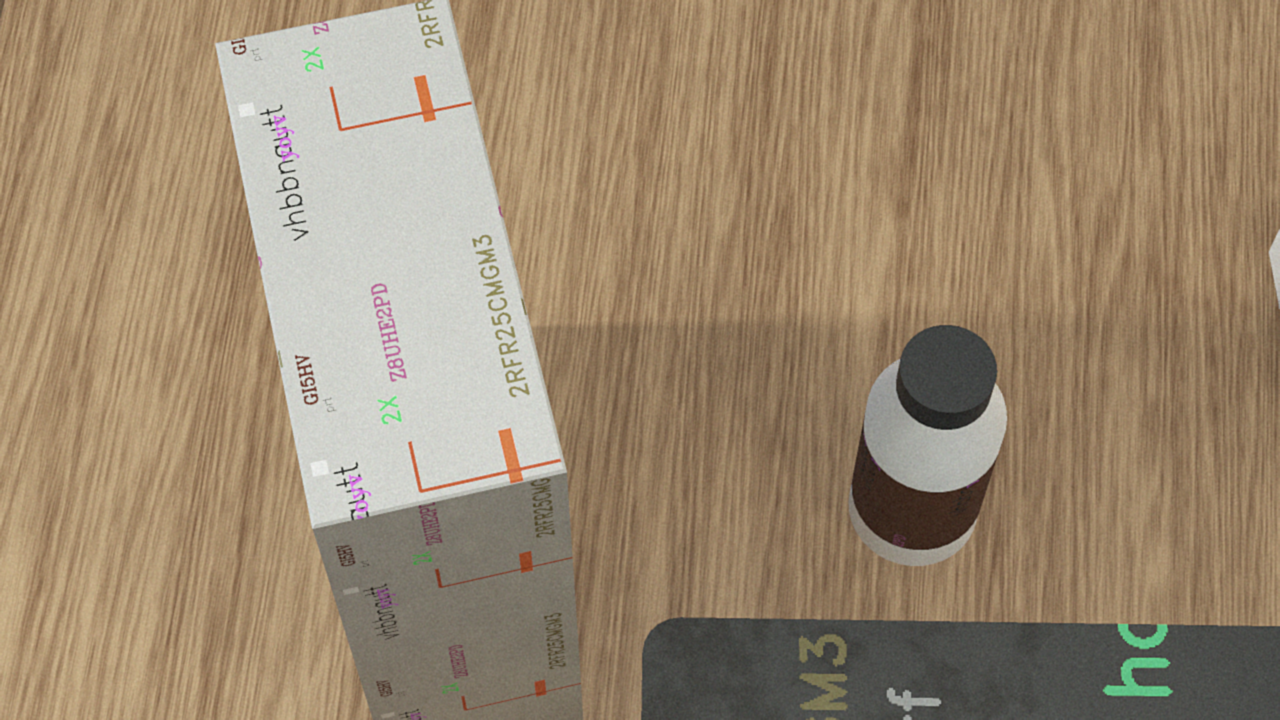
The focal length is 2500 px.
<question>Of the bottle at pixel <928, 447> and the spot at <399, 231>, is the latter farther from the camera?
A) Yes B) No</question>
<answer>B) No</answer>
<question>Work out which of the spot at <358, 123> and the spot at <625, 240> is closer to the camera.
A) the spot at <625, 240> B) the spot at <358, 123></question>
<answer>B) the spot at <358, 123></answer>
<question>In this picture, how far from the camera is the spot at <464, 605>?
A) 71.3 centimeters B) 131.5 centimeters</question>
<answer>A) 71.3 centimeters</answer>
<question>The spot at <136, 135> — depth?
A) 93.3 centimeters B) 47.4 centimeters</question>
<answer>A) 93.3 centimeters</answer>
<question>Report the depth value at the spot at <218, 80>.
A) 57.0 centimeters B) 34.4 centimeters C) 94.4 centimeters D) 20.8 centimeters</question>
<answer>C) 94.4 centimeters</answer>
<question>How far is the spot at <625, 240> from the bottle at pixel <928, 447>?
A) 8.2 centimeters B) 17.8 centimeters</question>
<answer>B) 17.8 centimeters</answer>
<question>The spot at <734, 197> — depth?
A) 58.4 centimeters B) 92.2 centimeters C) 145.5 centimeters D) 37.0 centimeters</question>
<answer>B) 92.2 centimeters</answer>
